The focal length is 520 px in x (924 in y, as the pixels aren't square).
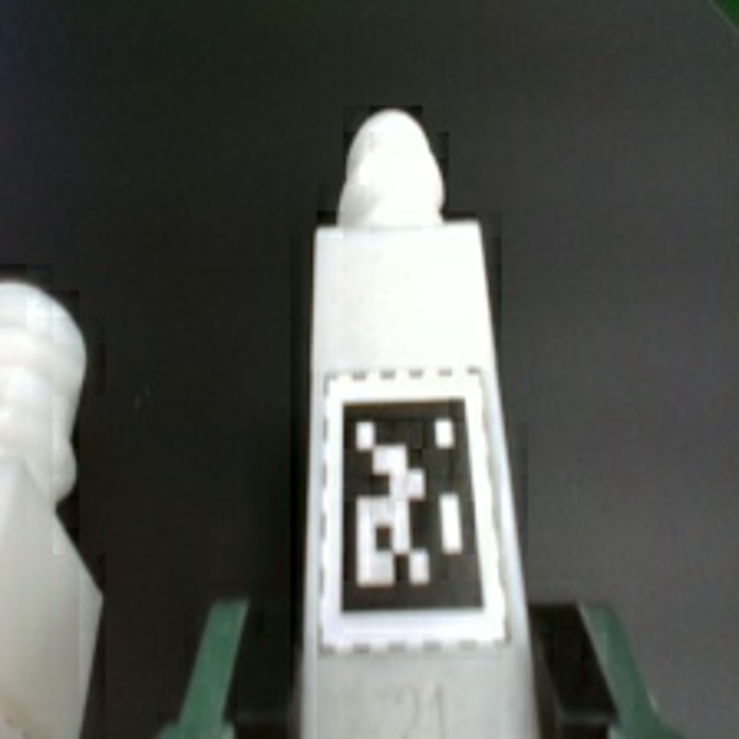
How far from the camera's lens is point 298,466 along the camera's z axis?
0.362 feet

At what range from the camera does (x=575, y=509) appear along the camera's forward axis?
10.8 cm

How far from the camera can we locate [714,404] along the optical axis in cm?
11.7

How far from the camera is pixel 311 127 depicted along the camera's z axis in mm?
151

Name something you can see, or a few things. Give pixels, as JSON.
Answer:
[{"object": "white block leg", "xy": [404, 397]}]

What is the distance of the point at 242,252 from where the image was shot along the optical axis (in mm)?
134

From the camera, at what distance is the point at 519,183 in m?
0.143

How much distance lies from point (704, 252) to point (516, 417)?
0.198ft

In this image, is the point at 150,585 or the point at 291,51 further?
the point at 291,51

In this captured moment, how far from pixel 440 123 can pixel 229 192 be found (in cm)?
6.1

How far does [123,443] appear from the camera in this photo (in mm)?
113

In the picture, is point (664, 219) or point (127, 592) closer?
point (127, 592)

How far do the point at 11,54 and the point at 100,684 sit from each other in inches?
5.19

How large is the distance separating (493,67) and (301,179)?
6.4 centimetres

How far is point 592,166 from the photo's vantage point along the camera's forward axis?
0.146m

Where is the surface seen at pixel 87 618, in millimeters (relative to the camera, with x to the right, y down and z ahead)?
(-47, 24, 86)

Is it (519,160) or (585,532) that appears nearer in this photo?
(585,532)

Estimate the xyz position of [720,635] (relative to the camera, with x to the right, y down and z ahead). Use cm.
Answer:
(6.5, 2.9, 9.8)
